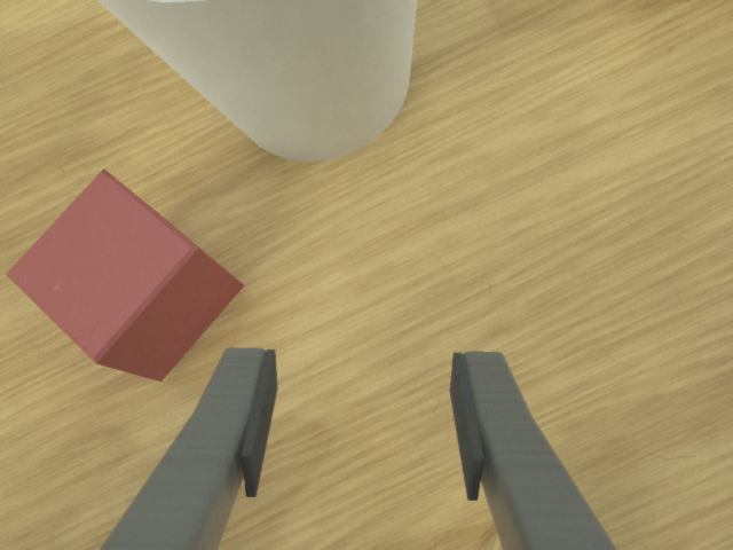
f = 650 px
Query: How far from the camera would you say the cube located at (124, 281) is?
[1] 44 mm
[2] 167 mm
[3] 86 mm
[4] 325 mm
Result: 2
Query: Please tell me the depth of the point at (345, 244) as seen from the camera.
[1] 315 mm
[2] 201 mm
Result: 2
Query: Can you tell how far the point at (487, 16) is from the camera?
[1] 217 mm
[2] 402 mm
[3] 117 mm
[4] 747 mm
Result: 1
Query: Say the depth of the point at (550, 291).
[1] 129 mm
[2] 188 mm
Result: 2
Query: What's the as-the-crow-flies distance from the point at (363, 149) to the cube located at (124, 281)?
[1] 172 mm
[2] 86 mm
[3] 43 mm
[4] 344 mm
Result: 2
Query: How far does the camera sit from the point at (403, 289)?
[1] 134 mm
[2] 195 mm
Result: 2
